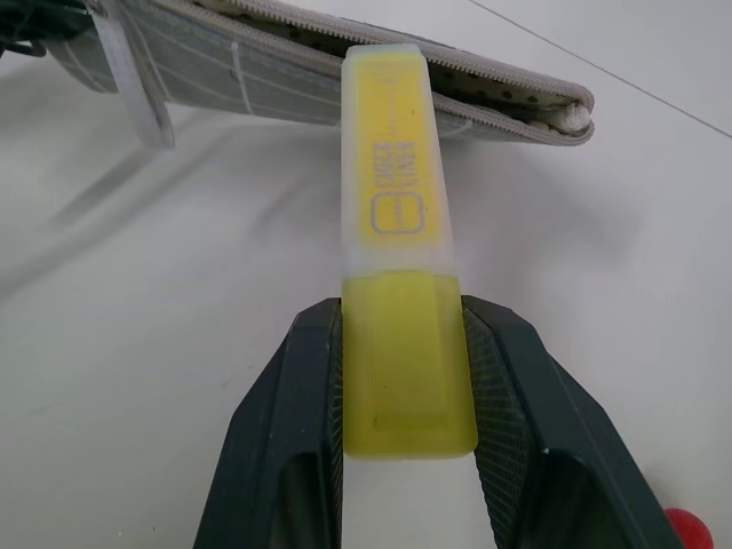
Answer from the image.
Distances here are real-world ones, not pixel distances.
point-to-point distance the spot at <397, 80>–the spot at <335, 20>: 1.4 in.
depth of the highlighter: 3.5 in.
